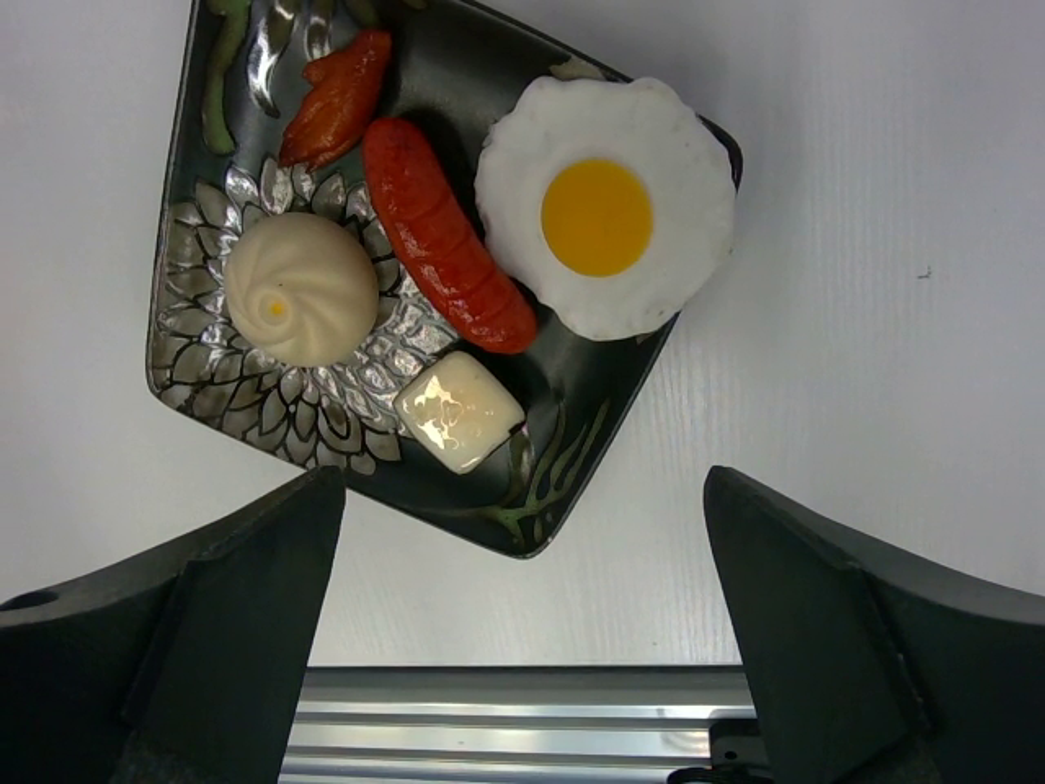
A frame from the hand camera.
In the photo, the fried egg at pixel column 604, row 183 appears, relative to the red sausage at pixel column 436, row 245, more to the right.
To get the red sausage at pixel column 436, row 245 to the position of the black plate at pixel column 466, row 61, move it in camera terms 1.1 cm to the right, 6.0 cm up and 0.9 cm back.
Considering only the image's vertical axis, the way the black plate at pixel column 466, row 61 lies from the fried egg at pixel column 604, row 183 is up.
